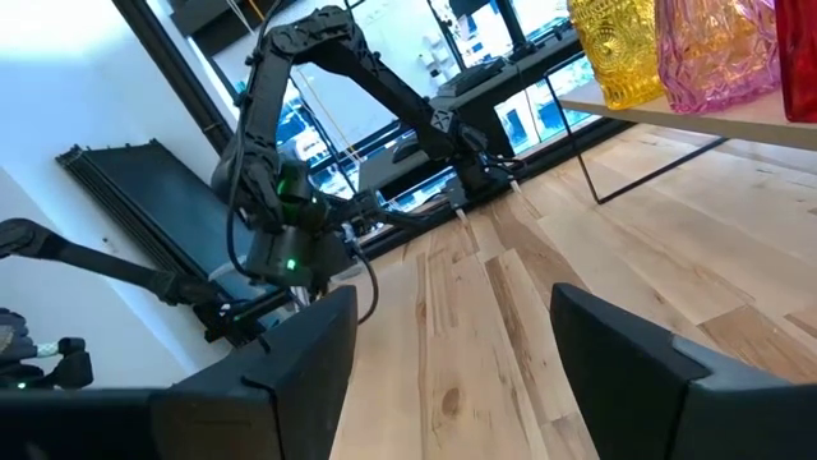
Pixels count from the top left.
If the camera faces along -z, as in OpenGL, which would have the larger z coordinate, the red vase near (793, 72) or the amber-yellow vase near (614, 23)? the red vase
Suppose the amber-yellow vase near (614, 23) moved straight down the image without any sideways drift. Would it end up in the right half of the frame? yes
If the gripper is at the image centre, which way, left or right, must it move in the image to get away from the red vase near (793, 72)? left
